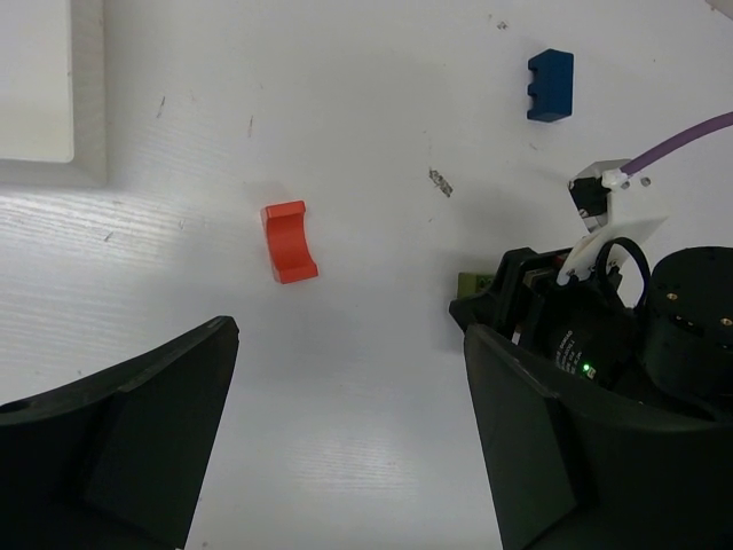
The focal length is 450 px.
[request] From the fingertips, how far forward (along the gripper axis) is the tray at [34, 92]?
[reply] 0.200 m.
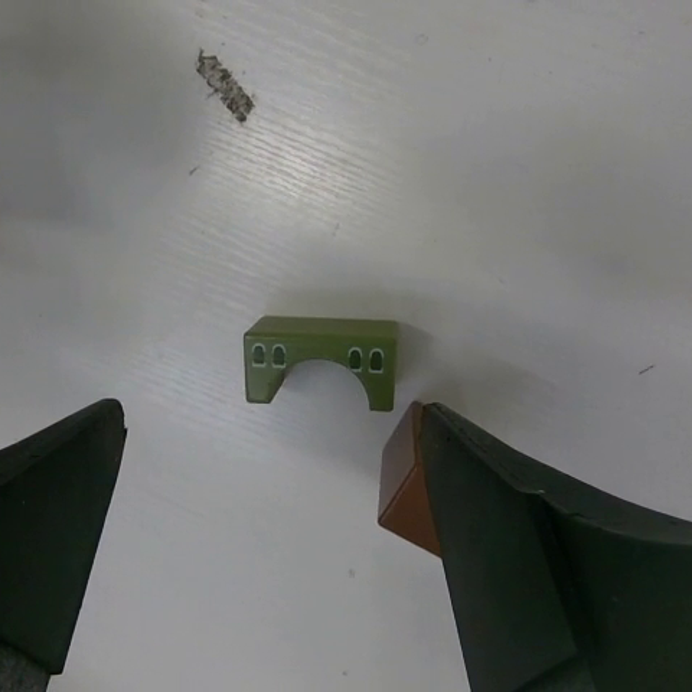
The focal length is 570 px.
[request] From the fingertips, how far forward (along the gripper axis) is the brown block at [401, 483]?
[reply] 0.008 m.
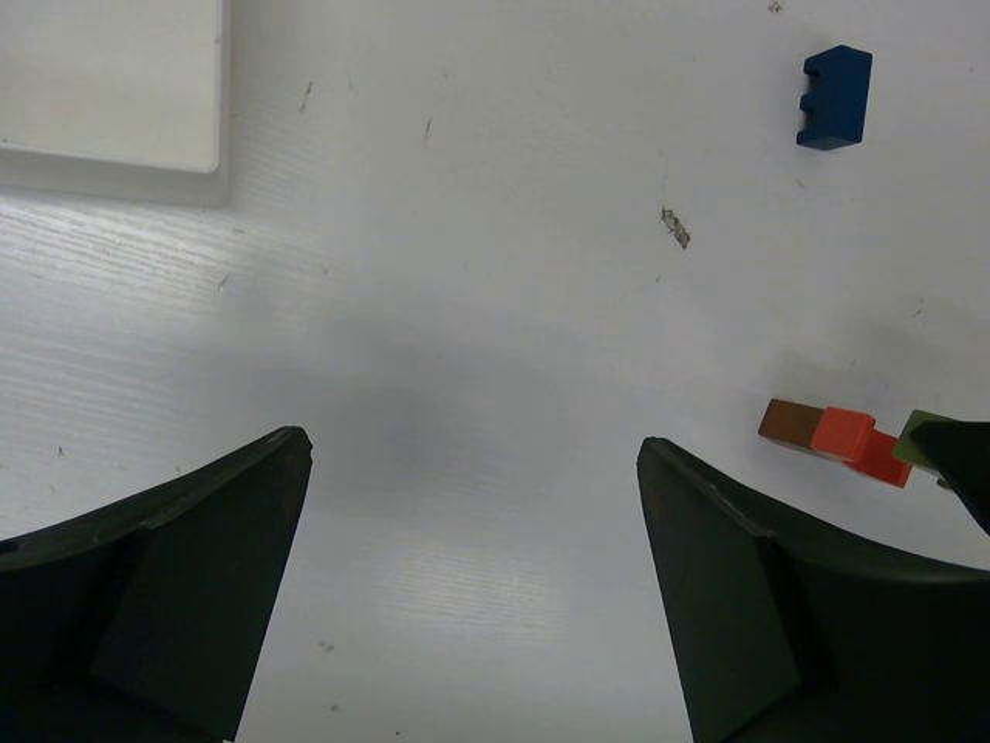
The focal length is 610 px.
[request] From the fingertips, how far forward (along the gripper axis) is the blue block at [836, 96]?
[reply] 0.322 m.
